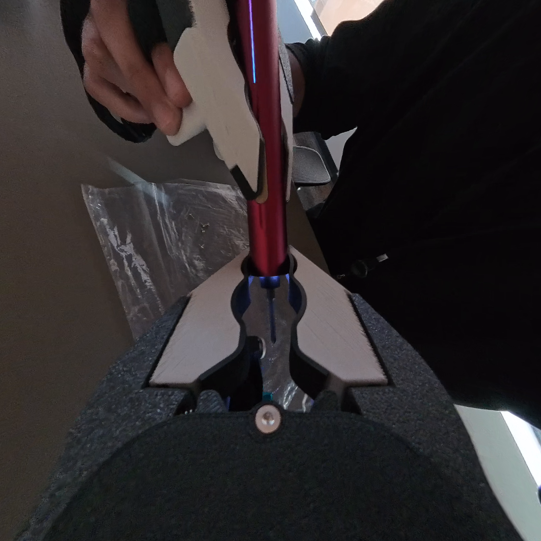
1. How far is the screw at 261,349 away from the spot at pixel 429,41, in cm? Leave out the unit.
36.8
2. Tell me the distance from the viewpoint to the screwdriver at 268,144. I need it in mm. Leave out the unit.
109
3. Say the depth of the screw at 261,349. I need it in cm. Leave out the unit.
22.4
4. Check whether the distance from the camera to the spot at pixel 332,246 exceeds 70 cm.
No
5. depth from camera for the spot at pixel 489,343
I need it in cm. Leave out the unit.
23.8
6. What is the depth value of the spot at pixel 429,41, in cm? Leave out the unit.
24.4
